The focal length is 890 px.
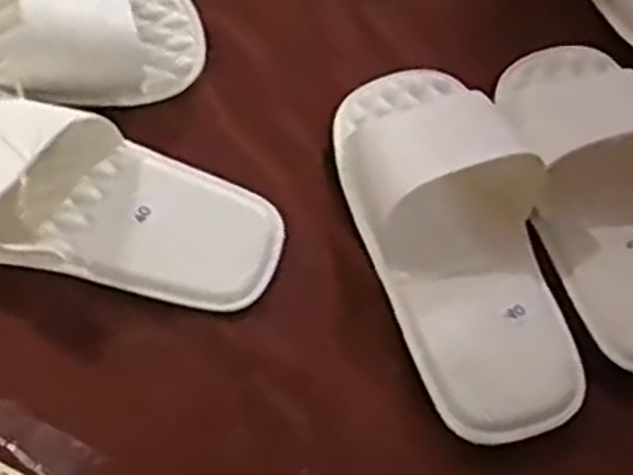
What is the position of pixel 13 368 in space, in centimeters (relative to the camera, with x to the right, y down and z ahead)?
(-15.4, 6.6, 45.9)

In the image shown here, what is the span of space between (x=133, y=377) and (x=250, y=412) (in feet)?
0.21

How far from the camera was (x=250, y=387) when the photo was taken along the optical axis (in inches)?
17.44

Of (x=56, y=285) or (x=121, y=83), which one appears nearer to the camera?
(x=56, y=285)

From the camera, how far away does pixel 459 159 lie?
0.51 m

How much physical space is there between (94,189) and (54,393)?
117 mm

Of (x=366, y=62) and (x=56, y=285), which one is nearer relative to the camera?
(x=56, y=285)

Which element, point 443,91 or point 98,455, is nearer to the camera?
point 98,455

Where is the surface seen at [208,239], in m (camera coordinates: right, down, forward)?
(-0.060, 0.001, 0.495)

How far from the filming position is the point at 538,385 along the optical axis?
0.45 metres

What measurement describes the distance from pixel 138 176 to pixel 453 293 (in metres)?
0.19

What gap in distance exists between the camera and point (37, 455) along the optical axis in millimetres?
432

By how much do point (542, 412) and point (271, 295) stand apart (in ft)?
0.50

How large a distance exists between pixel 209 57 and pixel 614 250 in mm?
277

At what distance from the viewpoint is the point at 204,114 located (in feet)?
1.78

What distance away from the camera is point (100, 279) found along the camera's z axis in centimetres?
48.1

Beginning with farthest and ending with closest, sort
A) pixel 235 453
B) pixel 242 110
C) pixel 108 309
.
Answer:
pixel 242 110
pixel 108 309
pixel 235 453

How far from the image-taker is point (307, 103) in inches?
21.99

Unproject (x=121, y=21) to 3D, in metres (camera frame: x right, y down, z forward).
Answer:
(-0.119, -0.131, 0.547)

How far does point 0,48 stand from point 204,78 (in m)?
0.12

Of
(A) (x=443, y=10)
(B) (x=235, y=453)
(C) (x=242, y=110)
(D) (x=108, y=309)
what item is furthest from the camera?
(A) (x=443, y=10)

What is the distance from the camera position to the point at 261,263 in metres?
0.49

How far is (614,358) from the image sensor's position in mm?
458
